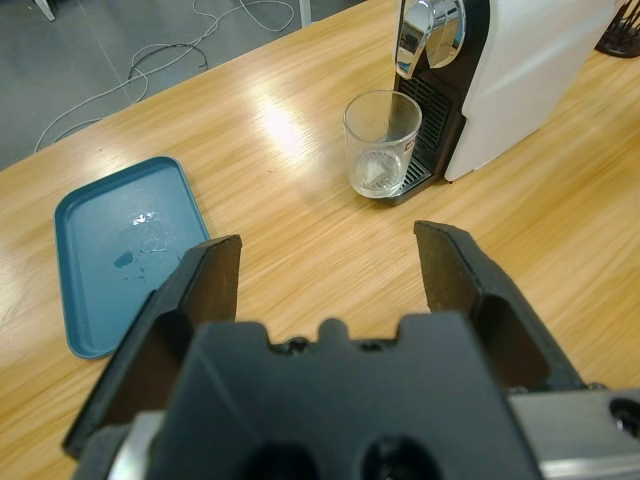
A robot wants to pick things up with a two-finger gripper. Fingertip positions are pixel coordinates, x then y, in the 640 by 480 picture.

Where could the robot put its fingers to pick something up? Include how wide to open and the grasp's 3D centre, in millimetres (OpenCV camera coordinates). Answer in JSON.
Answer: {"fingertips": [[52, 259], [75, 246]], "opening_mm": 31, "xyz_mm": [-321, -7, 358]}

